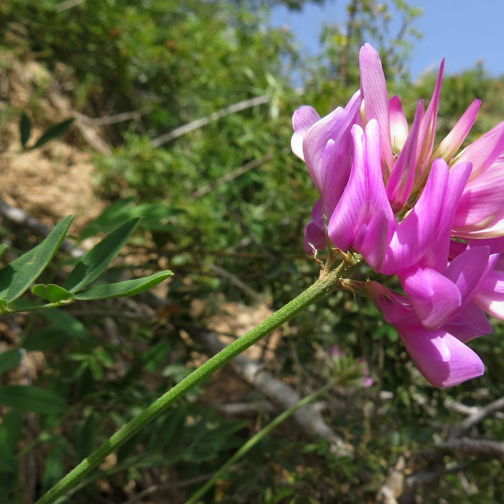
- Please tell me the depth of pixel (498, 169) as seen from the camera.
- From the look of it, pixel (498, 169) is 8.6 centimeters from the camera.
- Estimate how far from the lens pixel (460, 327) is.
- Measured from the camera, pixel (460, 327) is 9.0 centimeters away.
- Estimate the camera's range to the magenta petal near (365, 202).
- The estimated depth of the magenta petal near (365, 202) from the camera is 8.4 centimeters.
- What is the depth value of the pink flower cluster near (429, 216)?
- Relative to the camera, the pink flower cluster near (429, 216) sits at a depth of 8.3 centimeters.
- Pixel (419, 277) — depth?
- From the viewpoint of this photo, pixel (419, 277) is 8.4 centimeters away.
- Distance of pixel (390, 263) from the lens?
- From the lens, pixel (390, 263) is about 8.4 centimeters away.
